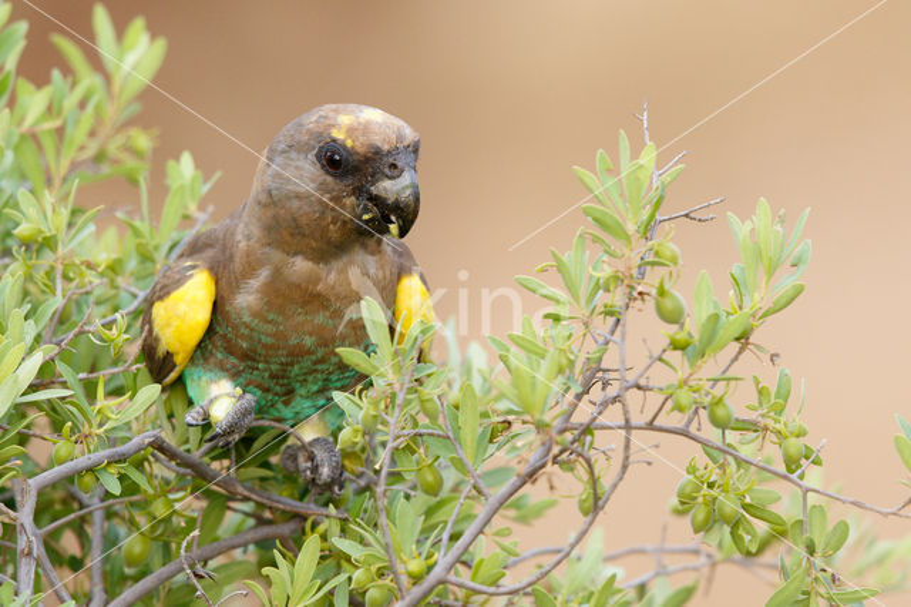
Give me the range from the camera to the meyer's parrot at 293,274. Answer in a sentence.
As far as I can tell, the meyer's parrot at 293,274 is 12.4 in from the camera.
